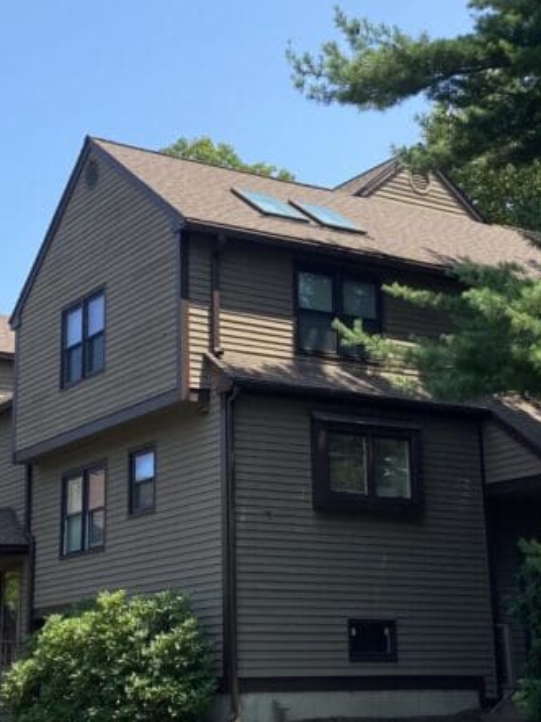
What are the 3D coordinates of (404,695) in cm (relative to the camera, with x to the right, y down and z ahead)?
(199, 496, 1957)

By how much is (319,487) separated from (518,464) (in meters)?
3.37

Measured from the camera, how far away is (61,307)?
77.0ft

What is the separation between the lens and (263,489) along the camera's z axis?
18998mm

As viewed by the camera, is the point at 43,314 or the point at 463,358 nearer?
the point at 463,358

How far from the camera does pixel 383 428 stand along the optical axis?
20300 millimetres

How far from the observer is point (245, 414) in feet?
62.7

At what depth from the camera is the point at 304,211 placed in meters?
22.4

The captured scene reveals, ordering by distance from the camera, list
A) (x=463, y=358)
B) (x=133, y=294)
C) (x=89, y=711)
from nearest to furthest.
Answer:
(x=463, y=358) → (x=89, y=711) → (x=133, y=294)

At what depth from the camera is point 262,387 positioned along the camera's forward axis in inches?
745

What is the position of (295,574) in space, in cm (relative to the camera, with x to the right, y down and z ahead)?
(35, 309, 1896)

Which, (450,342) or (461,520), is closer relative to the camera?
(450,342)

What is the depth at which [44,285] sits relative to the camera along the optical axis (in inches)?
951

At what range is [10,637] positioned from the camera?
25061mm

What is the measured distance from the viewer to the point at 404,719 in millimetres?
19224

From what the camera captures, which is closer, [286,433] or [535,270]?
[286,433]

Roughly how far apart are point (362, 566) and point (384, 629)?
3.32 ft

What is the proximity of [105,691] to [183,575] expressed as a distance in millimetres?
2244

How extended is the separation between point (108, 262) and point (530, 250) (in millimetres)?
9241

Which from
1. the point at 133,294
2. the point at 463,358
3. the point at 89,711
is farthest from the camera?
the point at 133,294

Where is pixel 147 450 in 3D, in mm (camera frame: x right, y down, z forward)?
(-1982, 1431, 20925)

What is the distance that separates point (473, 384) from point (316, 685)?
277 inches

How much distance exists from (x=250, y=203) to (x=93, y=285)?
3.08m
